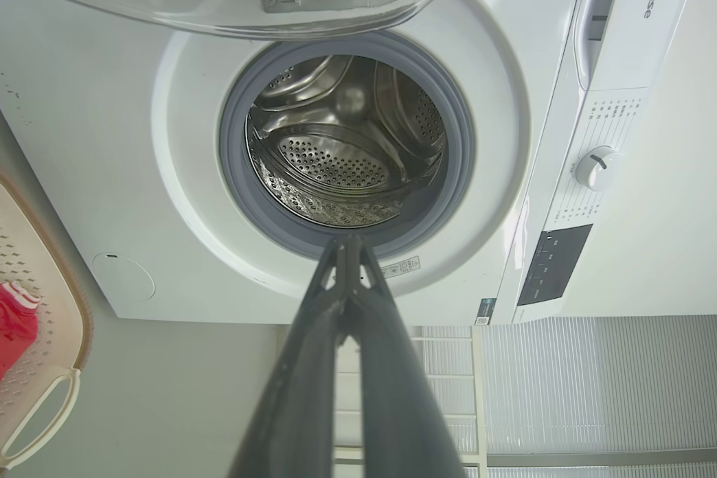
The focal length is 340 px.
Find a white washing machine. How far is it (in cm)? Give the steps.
Location: (247, 122)
Opposite edges: (27, 156), (625, 156)
Apparent size = 625 - 27 = 598 px
Real size ~ 82.8 cm
Depth = focal length * real size / apparent size = 340 * 82.8 / 598 = 47.1 cm
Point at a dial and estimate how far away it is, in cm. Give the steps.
Location: (598, 167)
Opposite edges: (588, 187), (609, 147)
Apparent size = sqrt((609 - 588)**2 + (187 - 147)**2) = 45 px
Real size ~ 5.7 cm
Depth = focal length * real size / apparent size = 340 * 5.7 / 45 = 43.1 cm
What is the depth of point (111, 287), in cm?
60.5
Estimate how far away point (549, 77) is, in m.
0.381
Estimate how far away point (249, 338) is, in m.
1.402
